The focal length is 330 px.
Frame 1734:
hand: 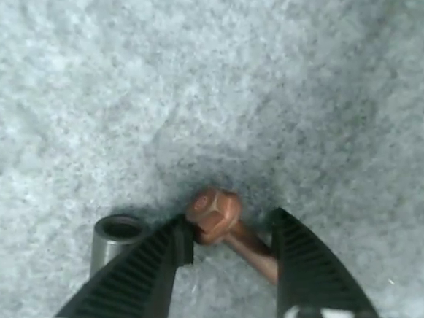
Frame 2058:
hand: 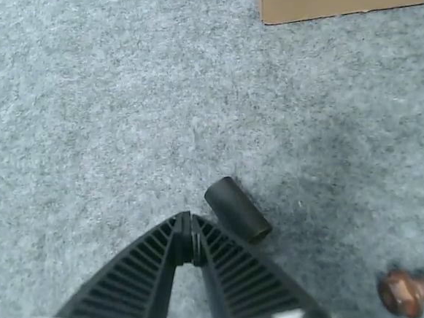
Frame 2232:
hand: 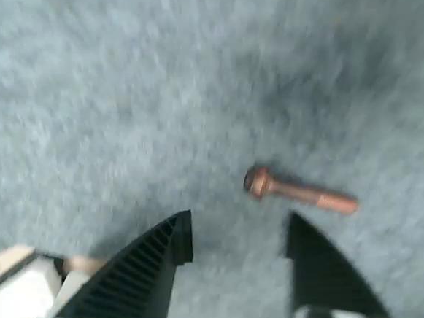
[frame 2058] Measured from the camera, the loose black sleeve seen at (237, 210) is 15.8 centimeters away.
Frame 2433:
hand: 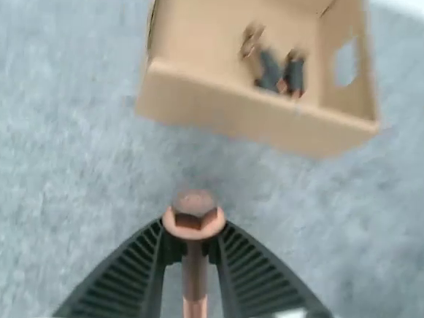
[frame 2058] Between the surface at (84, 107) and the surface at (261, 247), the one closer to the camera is the surface at (261, 247).
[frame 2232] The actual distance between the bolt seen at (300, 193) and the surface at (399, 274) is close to 10.9 centimeters.
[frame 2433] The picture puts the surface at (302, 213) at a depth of 29.3 centimeters.
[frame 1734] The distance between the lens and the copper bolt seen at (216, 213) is 10.4 centimeters.
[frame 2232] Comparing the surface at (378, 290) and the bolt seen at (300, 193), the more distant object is the surface at (378, 290).
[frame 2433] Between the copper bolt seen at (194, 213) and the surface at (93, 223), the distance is 14.5 centimeters.
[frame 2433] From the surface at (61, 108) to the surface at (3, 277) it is 12.2 centimeters.
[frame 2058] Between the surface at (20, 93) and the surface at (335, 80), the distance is 21.0 centimeters.
